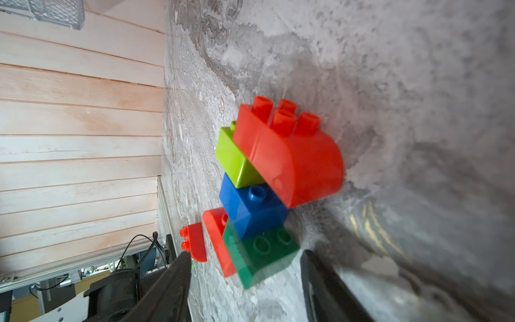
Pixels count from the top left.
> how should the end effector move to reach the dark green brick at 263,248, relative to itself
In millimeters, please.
right by 8 mm, up by 8 mm and forward by 1 mm
